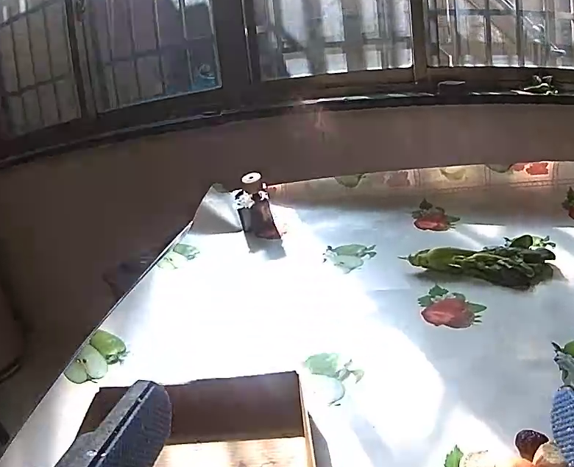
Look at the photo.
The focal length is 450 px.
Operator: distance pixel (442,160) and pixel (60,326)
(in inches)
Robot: About 70.1 in.
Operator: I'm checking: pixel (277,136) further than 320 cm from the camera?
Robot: No.
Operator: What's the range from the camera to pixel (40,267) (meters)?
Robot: About 1.790 m.
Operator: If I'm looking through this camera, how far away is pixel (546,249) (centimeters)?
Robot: About 50.6 cm.
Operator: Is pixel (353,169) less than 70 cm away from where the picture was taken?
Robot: No.
